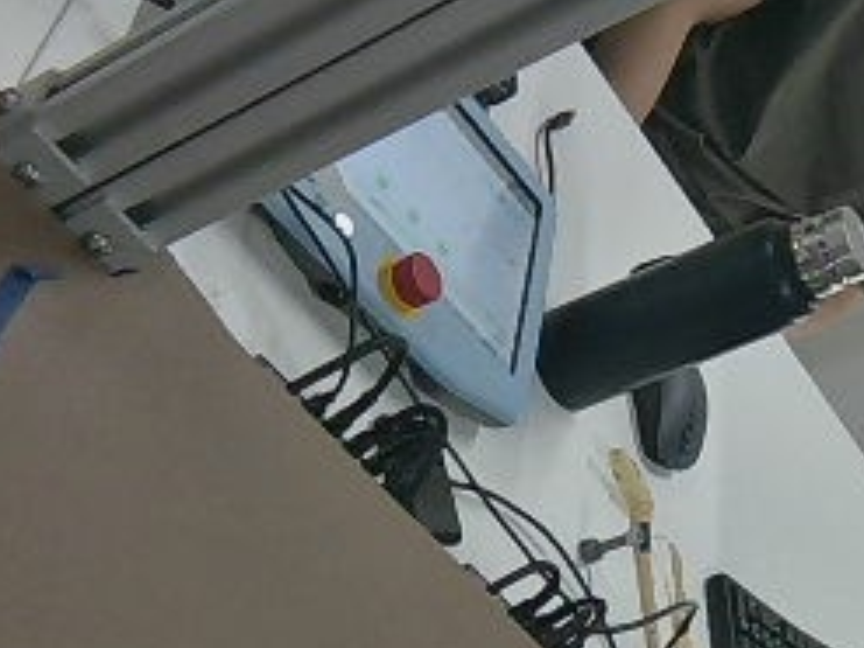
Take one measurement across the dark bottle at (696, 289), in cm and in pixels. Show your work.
Actual size ≈ 6.7 cm
Endpoints: (683, 255), (722, 352)
Size in pixels = √((722 - 683)² + (352 - 255)²) = 105 px
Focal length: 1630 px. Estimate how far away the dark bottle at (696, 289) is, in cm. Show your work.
Depth = focal length · actual size / size in pixels = 1630 · 6.7 / 105 = 104.0 cm
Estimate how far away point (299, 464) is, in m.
0.646
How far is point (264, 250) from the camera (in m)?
0.841
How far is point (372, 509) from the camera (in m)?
0.680
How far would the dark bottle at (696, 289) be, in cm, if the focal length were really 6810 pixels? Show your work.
Depth = focal length · actual size / size in pixels = 6810 · 6.7 / 105 = 434.5 cm
